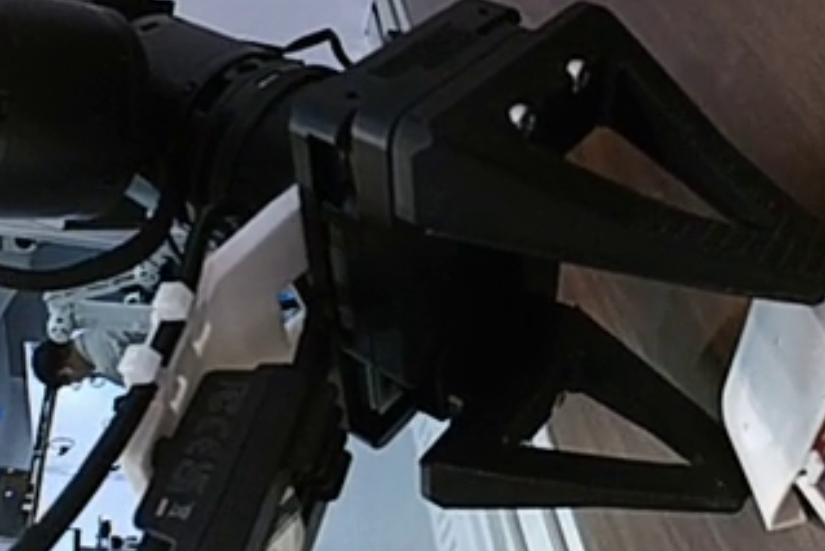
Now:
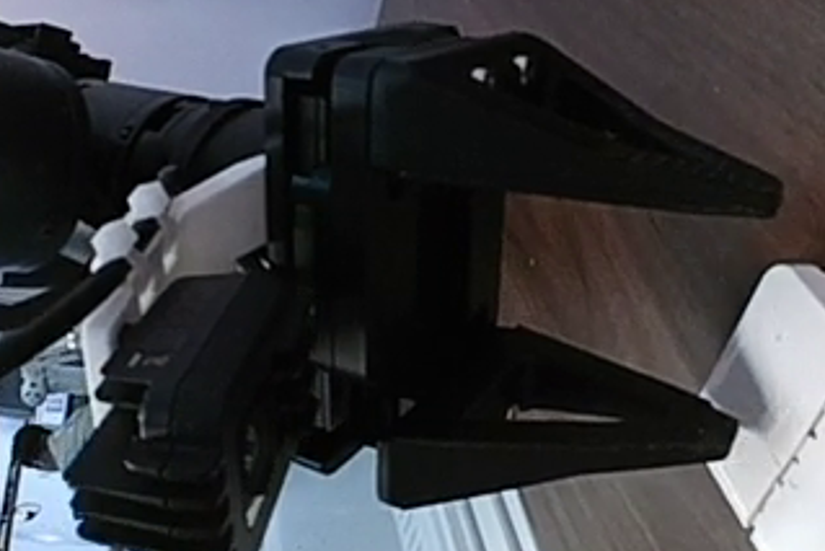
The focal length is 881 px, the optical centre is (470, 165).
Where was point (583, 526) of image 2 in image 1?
hidden
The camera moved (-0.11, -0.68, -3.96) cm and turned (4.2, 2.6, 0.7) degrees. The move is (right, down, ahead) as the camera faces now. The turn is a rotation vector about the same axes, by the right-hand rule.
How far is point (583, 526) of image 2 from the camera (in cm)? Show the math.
In image 1: hidden, so can't triangulate
Depth by eye ≈ 28.3 cm
